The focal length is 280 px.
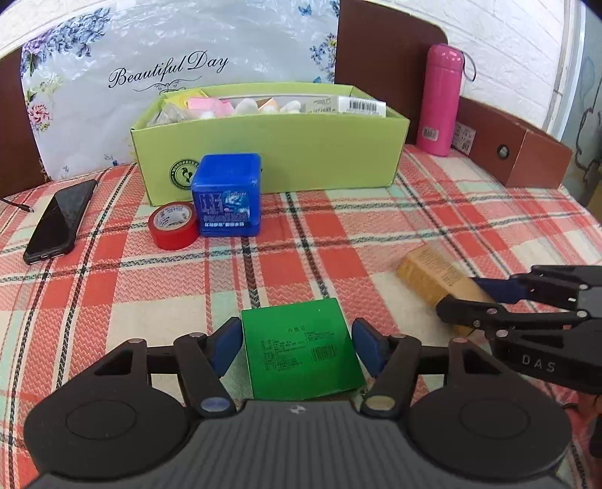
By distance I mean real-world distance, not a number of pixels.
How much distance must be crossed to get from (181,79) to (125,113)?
0.313ft

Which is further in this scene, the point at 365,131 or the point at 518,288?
the point at 365,131

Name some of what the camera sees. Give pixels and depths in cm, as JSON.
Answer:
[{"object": "brown box", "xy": [516, 151], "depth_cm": 32.6}, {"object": "red tape roll", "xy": [174, 225], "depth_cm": 22.2}, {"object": "blue cube box", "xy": [228, 196], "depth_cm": 20.9}, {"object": "flat dark green box", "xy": [301, 354], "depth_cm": 13.7}, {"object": "open light green cardboard box", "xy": [271, 158], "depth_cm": 25.8}, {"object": "black phone", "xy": [60, 222], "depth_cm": 23.1}]

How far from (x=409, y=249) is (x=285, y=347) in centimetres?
16.7

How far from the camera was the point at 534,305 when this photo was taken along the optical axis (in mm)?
205

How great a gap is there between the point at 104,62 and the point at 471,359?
472 mm

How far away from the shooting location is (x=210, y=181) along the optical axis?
20.3 cm

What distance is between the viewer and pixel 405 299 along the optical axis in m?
0.205

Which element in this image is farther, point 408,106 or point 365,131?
point 408,106

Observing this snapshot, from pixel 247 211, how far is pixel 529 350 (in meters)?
0.214

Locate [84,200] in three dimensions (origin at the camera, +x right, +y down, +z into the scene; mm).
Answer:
(-255, -65, 261)

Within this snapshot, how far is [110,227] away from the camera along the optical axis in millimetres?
237

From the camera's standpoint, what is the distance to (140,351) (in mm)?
82

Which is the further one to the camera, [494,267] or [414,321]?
[494,267]

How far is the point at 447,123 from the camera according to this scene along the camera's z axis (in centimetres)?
38.2

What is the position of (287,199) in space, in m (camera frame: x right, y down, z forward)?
(-0.010, -0.057, 0.287)

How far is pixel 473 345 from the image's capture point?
3.34 inches

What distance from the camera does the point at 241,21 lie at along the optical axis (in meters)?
0.270
